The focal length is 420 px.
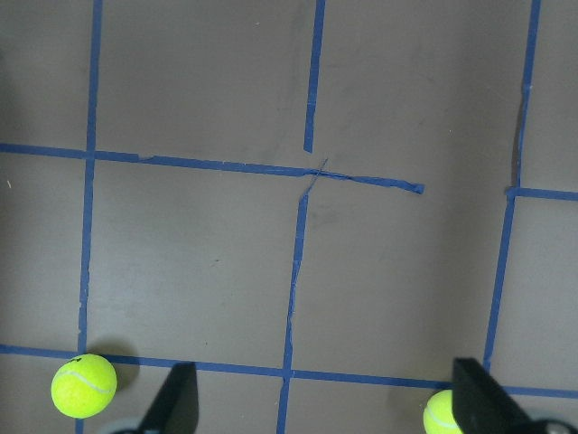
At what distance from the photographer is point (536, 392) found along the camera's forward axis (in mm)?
504

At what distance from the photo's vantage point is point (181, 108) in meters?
0.464

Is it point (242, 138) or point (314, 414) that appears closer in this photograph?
point (242, 138)

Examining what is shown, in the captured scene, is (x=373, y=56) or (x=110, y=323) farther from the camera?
(x=110, y=323)

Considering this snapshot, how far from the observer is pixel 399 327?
0.494 metres

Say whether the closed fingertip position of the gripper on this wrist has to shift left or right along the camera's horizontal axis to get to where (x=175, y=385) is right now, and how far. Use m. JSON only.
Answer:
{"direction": "left", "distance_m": 0.047}

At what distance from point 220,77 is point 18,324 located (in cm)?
37.1

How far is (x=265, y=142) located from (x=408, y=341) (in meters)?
0.287

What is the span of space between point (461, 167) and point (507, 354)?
0.231 meters

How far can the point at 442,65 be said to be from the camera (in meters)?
0.461

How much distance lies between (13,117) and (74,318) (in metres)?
0.237

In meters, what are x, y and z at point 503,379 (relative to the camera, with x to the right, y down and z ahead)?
(0.256, 0.193, 0.502)

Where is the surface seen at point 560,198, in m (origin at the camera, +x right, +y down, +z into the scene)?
(0.309, -0.023, 0.478)

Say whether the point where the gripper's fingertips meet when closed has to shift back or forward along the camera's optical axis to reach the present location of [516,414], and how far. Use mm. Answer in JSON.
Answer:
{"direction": "back", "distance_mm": 50}

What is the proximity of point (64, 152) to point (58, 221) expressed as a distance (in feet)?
0.257

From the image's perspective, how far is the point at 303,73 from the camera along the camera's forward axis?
461 millimetres

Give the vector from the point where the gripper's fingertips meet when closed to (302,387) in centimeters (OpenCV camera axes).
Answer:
(0.2, 14.4, 34.1)

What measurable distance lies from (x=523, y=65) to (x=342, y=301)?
332mm

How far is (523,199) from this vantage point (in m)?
0.478

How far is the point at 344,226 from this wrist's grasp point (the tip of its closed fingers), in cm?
32.7

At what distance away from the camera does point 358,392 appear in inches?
19.79

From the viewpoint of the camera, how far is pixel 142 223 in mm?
478

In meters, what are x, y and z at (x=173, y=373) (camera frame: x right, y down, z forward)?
(-0.038, 0.050, 0.136)

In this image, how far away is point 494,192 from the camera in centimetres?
47.7
